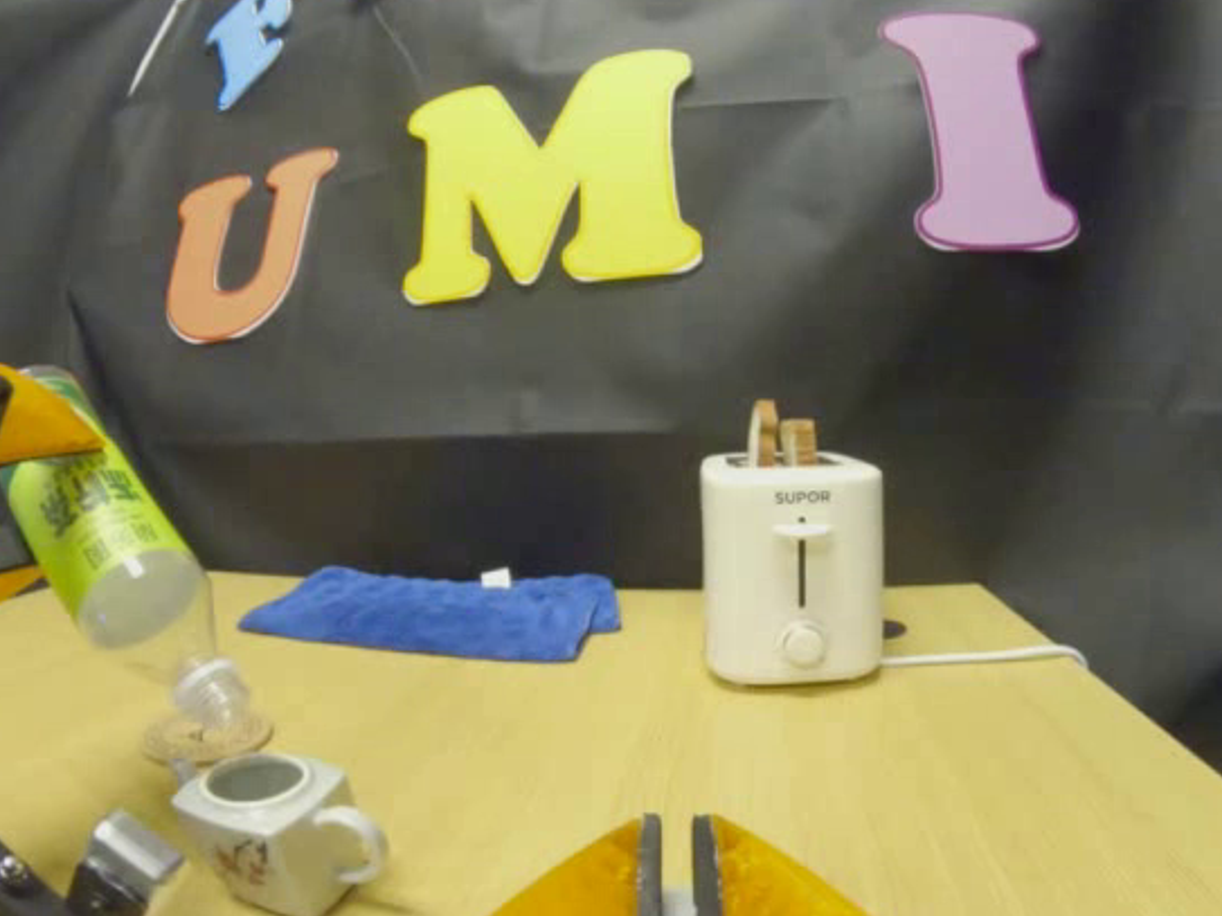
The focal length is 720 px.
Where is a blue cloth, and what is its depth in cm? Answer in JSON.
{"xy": [347, 608], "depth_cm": 62.5}
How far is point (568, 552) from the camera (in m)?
0.767
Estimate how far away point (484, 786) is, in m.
0.341
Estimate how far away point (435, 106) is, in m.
0.733
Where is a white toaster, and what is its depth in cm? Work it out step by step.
Location: (786, 514)
Endpoints: (702, 571), (882, 565)
Apparent size = sqrt((882 - 702)**2 + (571 - 565)**2) = 180 px
True size ~ 12.2 cm
Distance = focal length * true size / apparent size = 720 * 12.2 / 180 = 48.8 cm
